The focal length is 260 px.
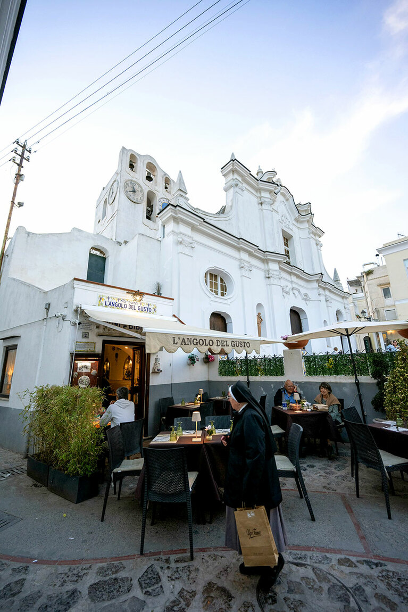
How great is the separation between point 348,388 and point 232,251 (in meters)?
8.89

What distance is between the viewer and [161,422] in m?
6.91

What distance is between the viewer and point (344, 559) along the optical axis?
239 centimetres

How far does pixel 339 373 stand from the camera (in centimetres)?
670

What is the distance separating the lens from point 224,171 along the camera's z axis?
50.8 feet

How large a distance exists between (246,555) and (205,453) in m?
1.41

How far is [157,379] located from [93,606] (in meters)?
6.15

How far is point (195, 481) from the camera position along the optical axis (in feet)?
10.5

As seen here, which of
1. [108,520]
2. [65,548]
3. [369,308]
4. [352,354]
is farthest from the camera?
[369,308]

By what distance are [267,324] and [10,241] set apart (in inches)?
486

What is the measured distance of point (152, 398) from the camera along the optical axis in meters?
7.77

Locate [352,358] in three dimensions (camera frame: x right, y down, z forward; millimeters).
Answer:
(3588, 1275, 6160)

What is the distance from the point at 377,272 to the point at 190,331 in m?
27.0

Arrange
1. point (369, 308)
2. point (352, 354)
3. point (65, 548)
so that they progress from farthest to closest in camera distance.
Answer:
point (369, 308)
point (352, 354)
point (65, 548)

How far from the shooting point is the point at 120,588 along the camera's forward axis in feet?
7.07

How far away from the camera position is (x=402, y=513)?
317 cm

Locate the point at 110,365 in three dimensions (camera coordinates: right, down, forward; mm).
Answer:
(-4399, 2787, 12016)

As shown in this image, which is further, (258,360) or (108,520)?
(258,360)

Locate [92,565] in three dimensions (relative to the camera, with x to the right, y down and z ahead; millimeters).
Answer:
(-1061, 2476, 2441)

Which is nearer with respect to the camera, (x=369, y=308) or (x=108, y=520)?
(x=108, y=520)

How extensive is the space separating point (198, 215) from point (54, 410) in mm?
10011

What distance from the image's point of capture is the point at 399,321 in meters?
5.64

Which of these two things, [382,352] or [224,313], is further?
[224,313]
